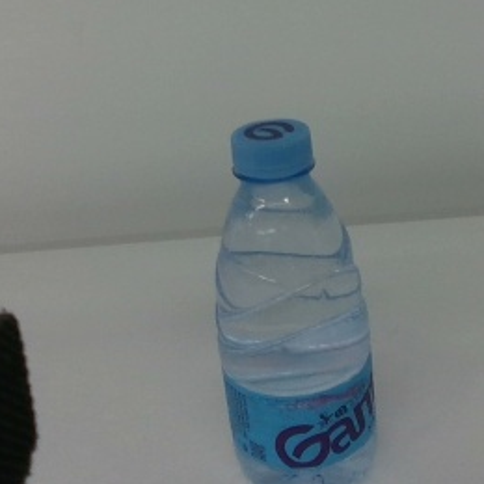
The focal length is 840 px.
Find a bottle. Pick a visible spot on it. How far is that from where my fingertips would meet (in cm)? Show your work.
Where the fingertips would meet: pixel (347, 387), depth ≈ 11.9 cm
Bottle: pixel (295, 334), depth ≈ 32.3 cm
Forward = object depth - fingertip depth = 32.3 - 11.9 = 20.4 cm
Right of the fingertips ≈ -0.7 cm
Down from the fingertips ≈ 3.4 cm
Distance = √(forward² + right² + down²) = √(20.4² + (-0.7)² + 3.4²) = 20.7 cm
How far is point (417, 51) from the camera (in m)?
0.606
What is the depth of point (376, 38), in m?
0.601
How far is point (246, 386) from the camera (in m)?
0.331
